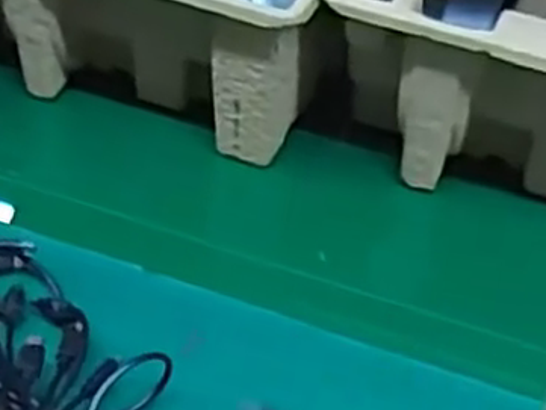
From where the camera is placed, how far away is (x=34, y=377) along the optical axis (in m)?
0.416

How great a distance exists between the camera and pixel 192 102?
588 millimetres

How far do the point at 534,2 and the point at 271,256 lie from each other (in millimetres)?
204

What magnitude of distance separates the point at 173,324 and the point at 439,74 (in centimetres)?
18.0

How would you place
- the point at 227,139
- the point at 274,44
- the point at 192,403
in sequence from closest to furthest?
the point at 192,403 < the point at 274,44 < the point at 227,139

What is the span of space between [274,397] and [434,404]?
76mm

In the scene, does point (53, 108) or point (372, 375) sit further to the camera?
point (53, 108)

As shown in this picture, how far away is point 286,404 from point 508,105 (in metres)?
0.194

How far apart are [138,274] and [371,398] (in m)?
0.125

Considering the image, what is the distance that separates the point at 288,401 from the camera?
18.41 inches

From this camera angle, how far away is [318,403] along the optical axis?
47.1 centimetres

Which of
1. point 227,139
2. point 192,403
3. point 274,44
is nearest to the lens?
point 192,403

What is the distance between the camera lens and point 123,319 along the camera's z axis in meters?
0.463

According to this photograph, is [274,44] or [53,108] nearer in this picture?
[274,44]

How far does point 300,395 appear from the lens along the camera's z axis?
0.470 m

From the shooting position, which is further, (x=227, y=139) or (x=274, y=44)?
(x=227, y=139)

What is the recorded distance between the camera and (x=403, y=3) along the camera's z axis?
49.8 cm

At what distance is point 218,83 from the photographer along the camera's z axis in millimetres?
541

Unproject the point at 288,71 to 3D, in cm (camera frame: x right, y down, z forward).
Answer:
(0.8, -6.9, 53.2)

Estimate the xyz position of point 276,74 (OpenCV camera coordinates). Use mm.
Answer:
(1, -67, 526)

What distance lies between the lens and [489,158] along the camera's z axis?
58.8cm

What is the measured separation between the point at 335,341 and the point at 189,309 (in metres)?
0.072

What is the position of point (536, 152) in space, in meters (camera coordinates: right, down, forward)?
(0.139, -0.028, 0.551)
